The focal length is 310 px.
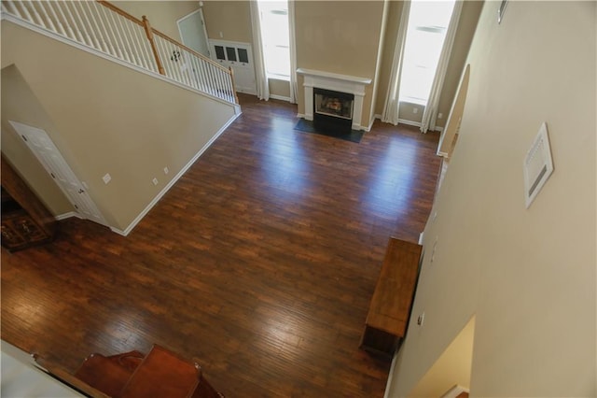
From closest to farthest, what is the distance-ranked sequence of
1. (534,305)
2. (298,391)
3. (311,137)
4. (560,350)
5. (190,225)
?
(560,350), (534,305), (298,391), (190,225), (311,137)

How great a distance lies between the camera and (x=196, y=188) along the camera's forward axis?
20.3 ft

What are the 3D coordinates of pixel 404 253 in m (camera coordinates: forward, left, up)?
(3.94, -1.34, -0.69)

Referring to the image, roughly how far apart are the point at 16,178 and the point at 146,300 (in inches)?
103

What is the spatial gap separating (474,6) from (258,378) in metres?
6.97

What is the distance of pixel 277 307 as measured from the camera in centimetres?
439

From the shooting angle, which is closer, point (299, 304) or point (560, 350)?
point (560, 350)

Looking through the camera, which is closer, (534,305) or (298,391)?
(534,305)

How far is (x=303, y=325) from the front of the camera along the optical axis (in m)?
4.20

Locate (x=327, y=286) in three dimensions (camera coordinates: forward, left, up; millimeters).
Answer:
(4594, -433, -1285)

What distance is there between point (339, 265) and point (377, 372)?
5.02 feet

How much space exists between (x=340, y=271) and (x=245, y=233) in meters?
1.74

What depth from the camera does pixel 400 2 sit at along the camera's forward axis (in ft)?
19.7

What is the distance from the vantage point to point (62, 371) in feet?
5.52

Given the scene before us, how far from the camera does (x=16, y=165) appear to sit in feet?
15.4

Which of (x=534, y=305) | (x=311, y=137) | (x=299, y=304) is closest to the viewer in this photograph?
(x=534, y=305)

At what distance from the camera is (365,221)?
5.43m

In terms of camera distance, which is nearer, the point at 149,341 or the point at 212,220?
the point at 149,341

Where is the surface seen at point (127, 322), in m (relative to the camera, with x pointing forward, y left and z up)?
(4.30, 2.36, -1.71)

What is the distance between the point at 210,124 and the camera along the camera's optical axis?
278 inches

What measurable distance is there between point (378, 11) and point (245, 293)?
545cm

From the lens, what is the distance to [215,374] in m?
3.82

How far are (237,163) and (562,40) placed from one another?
600 cm
